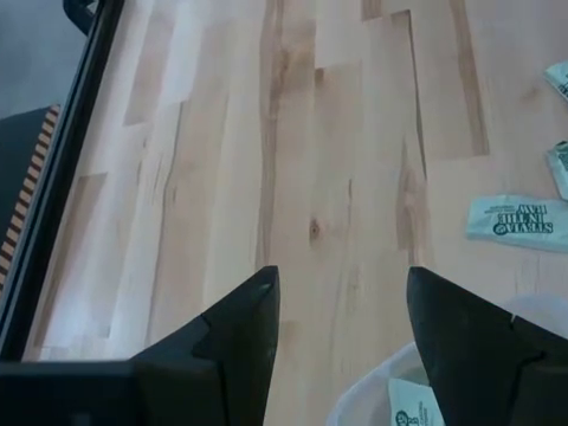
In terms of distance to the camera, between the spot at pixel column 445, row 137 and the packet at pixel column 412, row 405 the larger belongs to the spot at pixel column 445, row 137.
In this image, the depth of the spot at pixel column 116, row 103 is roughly 44 cm.
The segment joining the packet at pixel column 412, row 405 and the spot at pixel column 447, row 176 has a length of 15 cm.
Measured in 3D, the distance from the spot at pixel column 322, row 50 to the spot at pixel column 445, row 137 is 15 cm.
